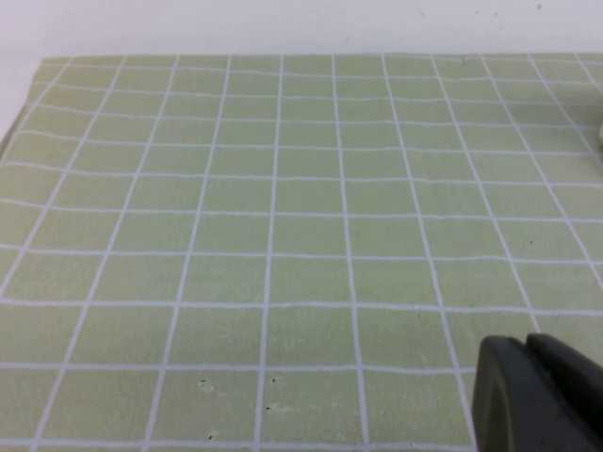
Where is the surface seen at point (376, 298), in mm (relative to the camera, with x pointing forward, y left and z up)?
(323, -45, -37)

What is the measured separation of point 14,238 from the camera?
1.172 feet

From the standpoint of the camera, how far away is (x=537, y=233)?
369 millimetres

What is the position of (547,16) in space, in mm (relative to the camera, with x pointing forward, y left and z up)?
(566, -246, 214)

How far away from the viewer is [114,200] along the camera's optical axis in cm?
38.7

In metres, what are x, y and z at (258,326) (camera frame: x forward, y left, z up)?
(0.306, 0.021, -0.050)

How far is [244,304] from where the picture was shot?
31.8 centimetres

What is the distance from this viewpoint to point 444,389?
10.97 inches

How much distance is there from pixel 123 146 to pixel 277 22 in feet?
0.719

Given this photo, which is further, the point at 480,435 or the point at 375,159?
the point at 375,159

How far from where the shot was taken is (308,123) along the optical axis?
468 mm

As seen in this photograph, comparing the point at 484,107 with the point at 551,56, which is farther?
the point at 551,56

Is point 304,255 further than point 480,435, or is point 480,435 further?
point 304,255

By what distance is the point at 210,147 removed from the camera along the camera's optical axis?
440mm

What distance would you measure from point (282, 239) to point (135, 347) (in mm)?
113

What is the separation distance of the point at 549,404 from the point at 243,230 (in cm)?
29.2

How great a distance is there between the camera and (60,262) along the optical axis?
34.2 cm

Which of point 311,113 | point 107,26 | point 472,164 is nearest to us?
point 472,164

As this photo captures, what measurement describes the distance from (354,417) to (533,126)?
1.035 feet

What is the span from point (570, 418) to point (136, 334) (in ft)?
0.834

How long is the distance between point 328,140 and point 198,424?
25.6 cm

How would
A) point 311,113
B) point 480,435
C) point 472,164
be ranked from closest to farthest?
point 480,435, point 472,164, point 311,113

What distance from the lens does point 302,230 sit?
367mm
